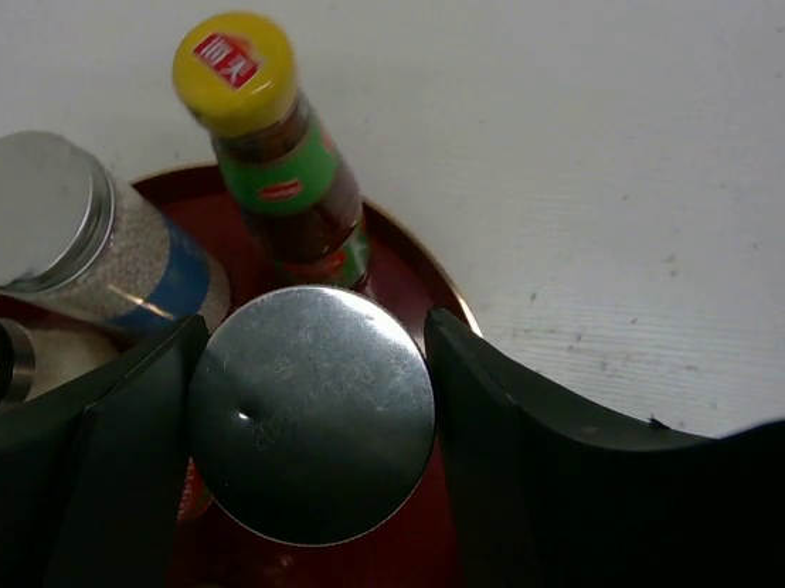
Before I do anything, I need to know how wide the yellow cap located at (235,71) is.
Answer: 0.031 meters
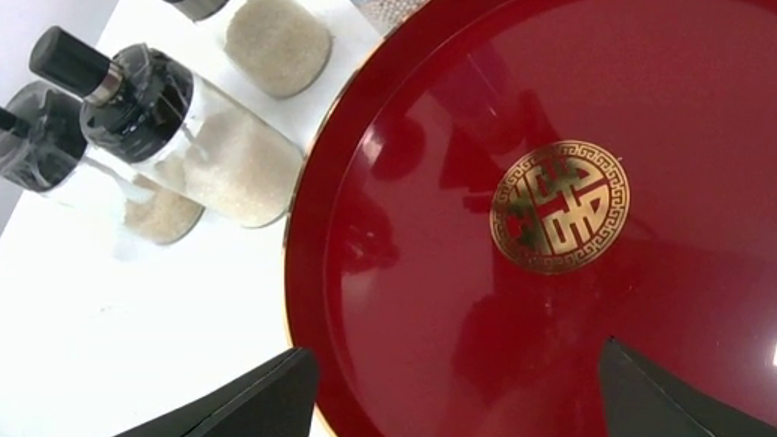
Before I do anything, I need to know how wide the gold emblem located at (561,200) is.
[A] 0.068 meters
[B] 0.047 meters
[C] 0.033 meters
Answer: [A] 0.068 meters
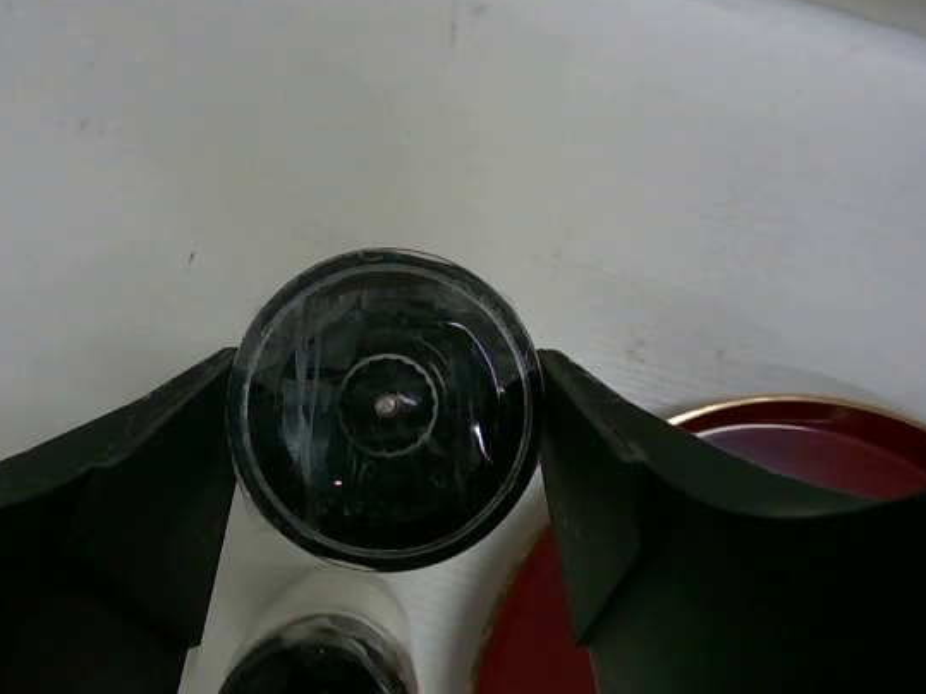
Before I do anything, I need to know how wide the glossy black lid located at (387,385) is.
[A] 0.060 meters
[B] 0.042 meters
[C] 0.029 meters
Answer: [A] 0.060 meters
